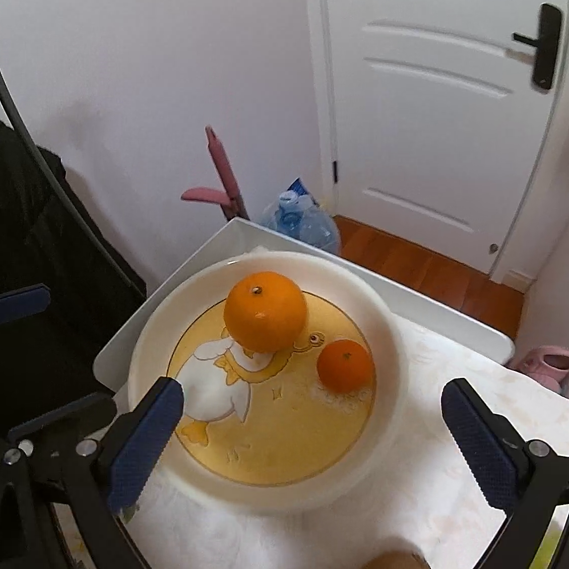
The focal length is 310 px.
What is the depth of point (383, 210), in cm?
127.0
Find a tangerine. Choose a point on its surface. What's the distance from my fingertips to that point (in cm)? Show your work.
Where the fingertips would meet: at (312, 379), depth ≈ 12.9 cm
Tangerine: at (265, 306), depth ≈ 20.4 cm
Forward = object depth − fingertip depth = 20.4 − 12.9 = 7.5 cm
Right of the fingertips ≈ -3.0 cm
Down from the fingertips ≈ -2.8 cm
Straight-line distance = √(forward² + right² + down²) = √(7.5² + (-3.0)² + (-2.8)²) = 8.5 cm
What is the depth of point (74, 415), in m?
0.087
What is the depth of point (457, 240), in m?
1.148
